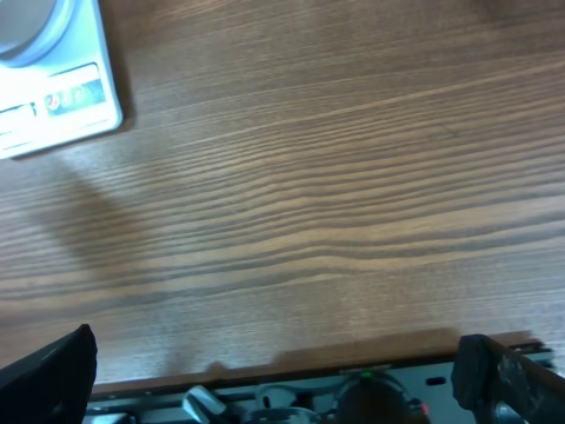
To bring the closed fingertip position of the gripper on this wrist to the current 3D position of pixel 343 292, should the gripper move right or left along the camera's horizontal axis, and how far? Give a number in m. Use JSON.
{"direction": "right", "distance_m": 0.056}

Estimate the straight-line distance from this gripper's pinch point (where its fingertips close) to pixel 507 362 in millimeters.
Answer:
50

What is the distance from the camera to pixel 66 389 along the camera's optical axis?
0.08 metres

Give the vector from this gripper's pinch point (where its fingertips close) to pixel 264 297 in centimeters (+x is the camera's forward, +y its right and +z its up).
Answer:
(26.5, -1.7, -4.6)

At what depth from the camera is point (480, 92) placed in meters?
0.32

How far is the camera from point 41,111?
0.37 m

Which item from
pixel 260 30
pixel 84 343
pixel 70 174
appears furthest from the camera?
pixel 70 174

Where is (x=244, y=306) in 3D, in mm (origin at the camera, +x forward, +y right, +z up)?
(363, -36, -90)

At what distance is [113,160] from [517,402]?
38.5cm

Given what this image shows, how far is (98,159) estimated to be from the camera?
38.4 cm

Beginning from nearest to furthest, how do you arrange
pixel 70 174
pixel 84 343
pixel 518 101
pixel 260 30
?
1. pixel 84 343
2. pixel 518 101
3. pixel 260 30
4. pixel 70 174

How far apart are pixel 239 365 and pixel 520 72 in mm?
360

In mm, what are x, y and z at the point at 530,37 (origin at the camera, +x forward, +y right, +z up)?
(312, 204, 144)

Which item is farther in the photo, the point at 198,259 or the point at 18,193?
the point at 18,193

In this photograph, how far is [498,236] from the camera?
0.32 meters

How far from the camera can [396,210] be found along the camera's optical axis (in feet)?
1.10

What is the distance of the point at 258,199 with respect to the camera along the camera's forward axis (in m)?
0.36

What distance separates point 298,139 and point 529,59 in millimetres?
202

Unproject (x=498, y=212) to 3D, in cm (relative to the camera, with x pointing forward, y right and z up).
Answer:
(32.1, 18.2, -0.1)

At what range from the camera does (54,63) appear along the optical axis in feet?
1.19

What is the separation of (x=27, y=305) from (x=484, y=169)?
1.551 ft

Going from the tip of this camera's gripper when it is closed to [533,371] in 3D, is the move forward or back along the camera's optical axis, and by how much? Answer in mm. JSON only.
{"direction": "back", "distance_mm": 23}

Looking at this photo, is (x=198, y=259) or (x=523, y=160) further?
(x=198, y=259)

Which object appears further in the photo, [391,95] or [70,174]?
[70,174]

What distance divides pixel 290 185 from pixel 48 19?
10.31 inches

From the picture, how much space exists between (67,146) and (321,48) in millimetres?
273

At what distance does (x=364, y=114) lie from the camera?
0.34 metres
